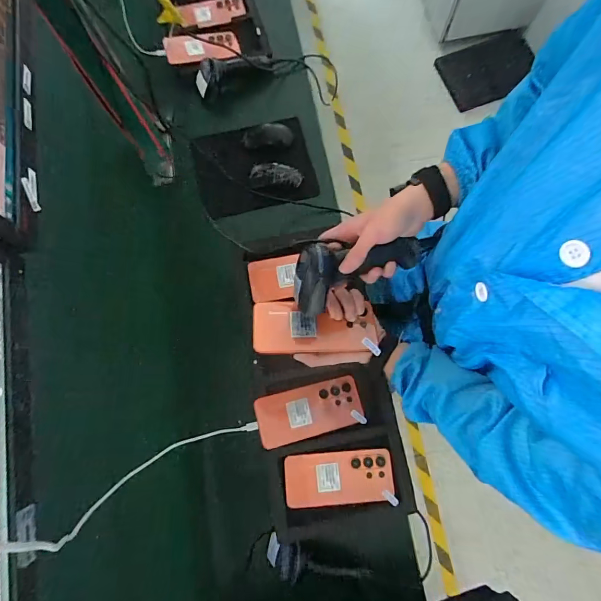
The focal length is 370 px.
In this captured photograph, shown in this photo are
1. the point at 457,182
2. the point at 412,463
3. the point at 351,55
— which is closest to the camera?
the point at 457,182

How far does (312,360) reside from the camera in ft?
1.651

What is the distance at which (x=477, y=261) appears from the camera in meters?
0.373

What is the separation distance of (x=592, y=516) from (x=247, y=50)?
3.387 ft

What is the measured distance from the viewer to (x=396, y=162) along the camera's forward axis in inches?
60.29

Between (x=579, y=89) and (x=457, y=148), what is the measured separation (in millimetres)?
147

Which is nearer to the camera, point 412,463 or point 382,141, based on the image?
point 412,463

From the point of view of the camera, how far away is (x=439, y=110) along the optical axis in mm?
1584

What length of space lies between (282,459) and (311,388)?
0.120m

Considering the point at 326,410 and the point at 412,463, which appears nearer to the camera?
the point at 326,410

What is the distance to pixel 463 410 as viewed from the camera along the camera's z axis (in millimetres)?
426

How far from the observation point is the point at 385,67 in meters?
1.743

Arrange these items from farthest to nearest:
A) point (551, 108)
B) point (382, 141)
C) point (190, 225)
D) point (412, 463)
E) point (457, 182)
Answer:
point (382, 141), point (412, 463), point (190, 225), point (457, 182), point (551, 108)

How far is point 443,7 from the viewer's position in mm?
1483

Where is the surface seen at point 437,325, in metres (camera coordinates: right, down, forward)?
(0.178, 0.032, 0.481)

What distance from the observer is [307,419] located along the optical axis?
1.963ft

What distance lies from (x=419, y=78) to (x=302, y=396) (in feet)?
5.627

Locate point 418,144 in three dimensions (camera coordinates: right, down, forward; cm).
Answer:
(47.9, -63.4, 150.7)

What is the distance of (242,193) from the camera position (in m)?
0.788

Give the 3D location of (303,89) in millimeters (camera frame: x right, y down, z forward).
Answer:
(7, -513, 904)

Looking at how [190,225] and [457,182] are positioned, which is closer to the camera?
[457,182]

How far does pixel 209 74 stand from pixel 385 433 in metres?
0.819

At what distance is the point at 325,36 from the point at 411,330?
1.665 metres
